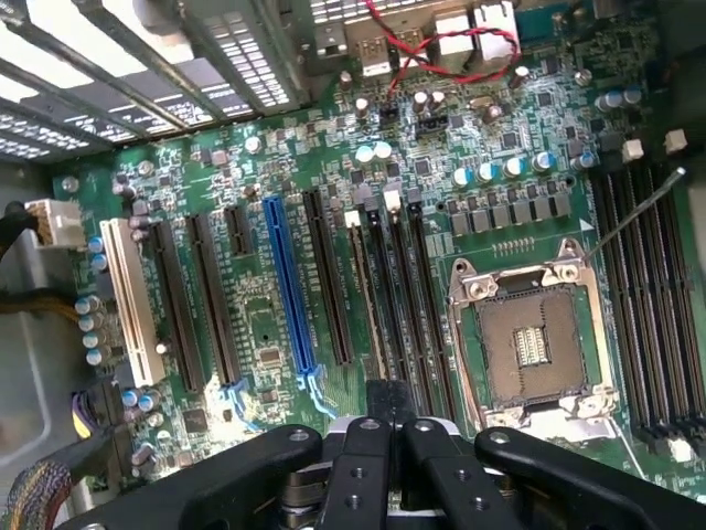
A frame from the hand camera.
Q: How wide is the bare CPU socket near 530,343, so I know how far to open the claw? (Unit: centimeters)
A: Around 4.8 cm, I'd say.
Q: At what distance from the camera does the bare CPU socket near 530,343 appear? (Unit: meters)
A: I'd say 0.222 m.
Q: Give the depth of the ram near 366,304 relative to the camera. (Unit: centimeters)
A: About 22.3 cm from the camera.
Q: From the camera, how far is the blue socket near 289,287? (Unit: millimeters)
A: The camera is 218 mm from the blue socket near 289,287.
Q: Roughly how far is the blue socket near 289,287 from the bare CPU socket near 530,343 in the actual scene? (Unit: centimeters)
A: It's about 12.6 cm.
